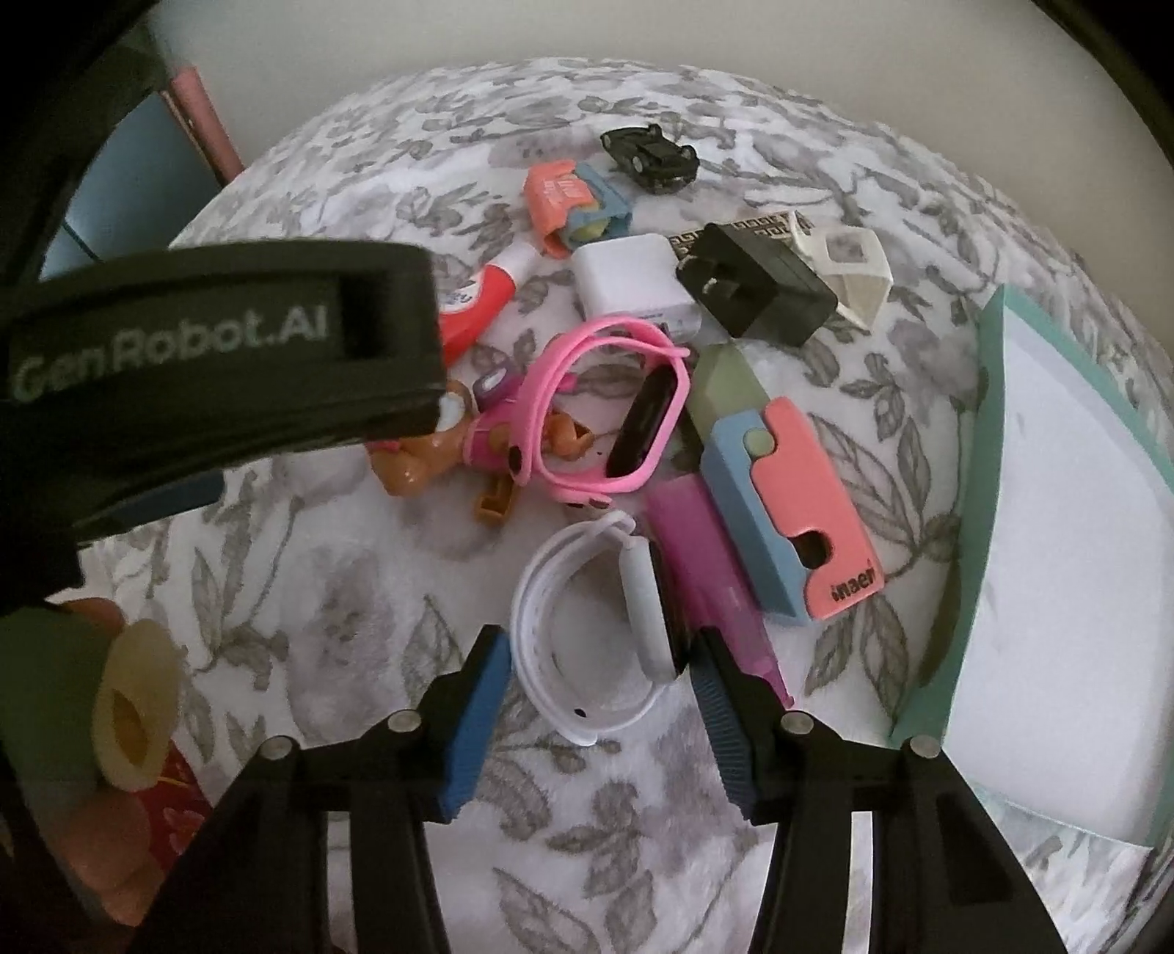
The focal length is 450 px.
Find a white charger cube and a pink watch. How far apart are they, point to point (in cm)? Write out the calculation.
White charger cube: pixel (621, 276), depth ~ 14.9 cm
Pink watch: pixel (593, 485), depth ~ 13.5 cm
Difference across the image ~ 8.0 cm
Depth difference = 14.9 - 13.5 = 1.4 cm
Distance = sqrt(difference across the image**2 + depth difference**2) = sqrt(8.0**2 + 1.4**2) = 8.1 cm
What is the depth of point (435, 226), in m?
0.21
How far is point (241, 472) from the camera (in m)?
0.17
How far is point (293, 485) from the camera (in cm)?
16.5
